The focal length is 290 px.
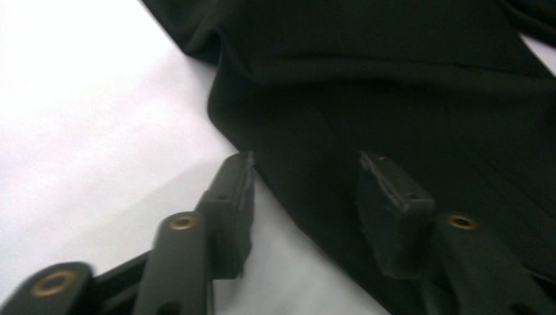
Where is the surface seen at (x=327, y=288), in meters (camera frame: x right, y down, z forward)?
(0.018, 0.048, 0.104)

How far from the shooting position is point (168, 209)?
10.6cm

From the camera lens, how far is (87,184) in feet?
0.34

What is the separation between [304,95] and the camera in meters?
0.13

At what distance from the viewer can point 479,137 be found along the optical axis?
14.6 centimetres

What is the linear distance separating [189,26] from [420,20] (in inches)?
5.47

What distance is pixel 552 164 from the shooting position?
5.86 inches

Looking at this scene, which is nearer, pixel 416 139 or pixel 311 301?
pixel 311 301

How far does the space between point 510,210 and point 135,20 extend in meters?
0.19

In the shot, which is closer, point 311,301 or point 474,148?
point 311,301

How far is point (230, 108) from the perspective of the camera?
0.366 ft

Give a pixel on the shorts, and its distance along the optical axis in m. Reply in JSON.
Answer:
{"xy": [394, 84], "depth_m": 0.150}

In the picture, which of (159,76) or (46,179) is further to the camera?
(159,76)

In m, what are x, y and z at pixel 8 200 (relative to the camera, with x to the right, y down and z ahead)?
(-0.093, 0.015, 0.097)

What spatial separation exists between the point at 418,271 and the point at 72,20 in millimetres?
172

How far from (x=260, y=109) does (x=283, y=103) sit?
0.45 inches

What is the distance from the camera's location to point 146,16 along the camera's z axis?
14.1cm

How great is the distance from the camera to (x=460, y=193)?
121 mm
